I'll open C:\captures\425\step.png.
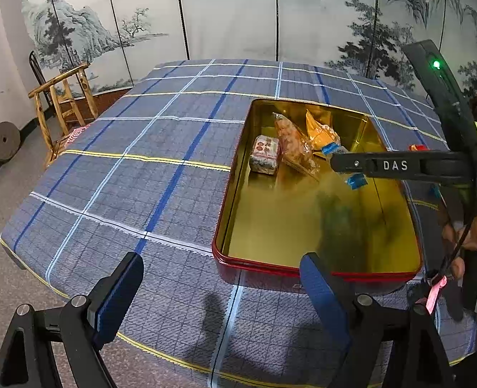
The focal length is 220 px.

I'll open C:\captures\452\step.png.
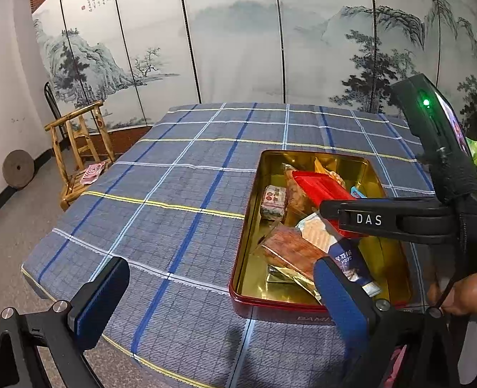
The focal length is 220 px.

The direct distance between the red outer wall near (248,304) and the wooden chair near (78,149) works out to 133.5 cm.
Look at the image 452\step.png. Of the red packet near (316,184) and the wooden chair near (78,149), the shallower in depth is the red packet.
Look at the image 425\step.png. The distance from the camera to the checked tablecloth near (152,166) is 27.5 cm.
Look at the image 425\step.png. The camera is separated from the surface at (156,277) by 17.9 cm.
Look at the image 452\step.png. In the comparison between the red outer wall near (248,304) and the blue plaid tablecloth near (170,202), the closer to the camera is the red outer wall.
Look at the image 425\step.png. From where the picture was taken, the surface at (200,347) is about 14.2 cm away.
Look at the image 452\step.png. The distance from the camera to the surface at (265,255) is 20.0 cm.
